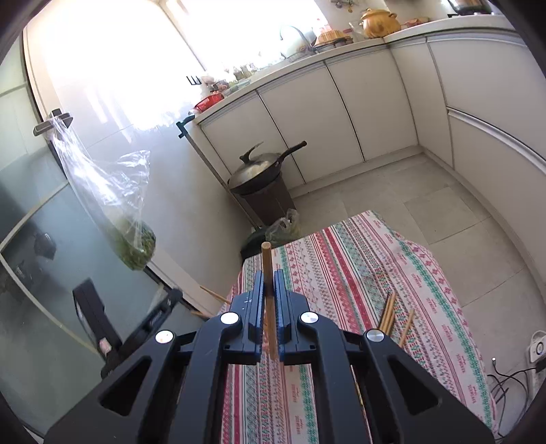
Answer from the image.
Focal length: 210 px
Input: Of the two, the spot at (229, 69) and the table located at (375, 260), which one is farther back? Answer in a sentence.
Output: It would be the spot at (229, 69).
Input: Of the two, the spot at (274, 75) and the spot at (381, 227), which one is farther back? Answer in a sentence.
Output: It would be the spot at (274, 75).
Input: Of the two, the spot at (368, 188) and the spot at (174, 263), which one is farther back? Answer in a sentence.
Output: It would be the spot at (368, 188).
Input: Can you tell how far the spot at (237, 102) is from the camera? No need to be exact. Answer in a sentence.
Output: The depth is 1.01 m.
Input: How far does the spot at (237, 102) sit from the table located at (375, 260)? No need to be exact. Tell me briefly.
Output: Roughly 1.04 m in a straight line.
